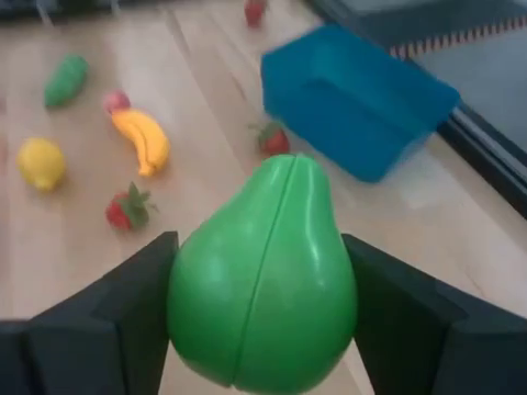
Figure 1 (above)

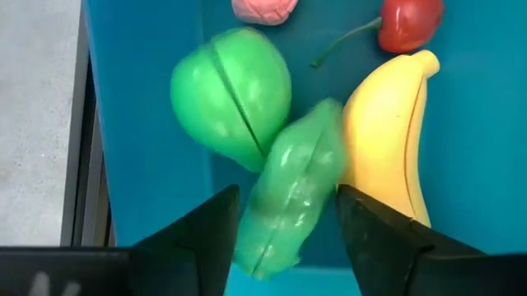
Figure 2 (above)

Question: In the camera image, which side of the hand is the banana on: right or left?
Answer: Right.

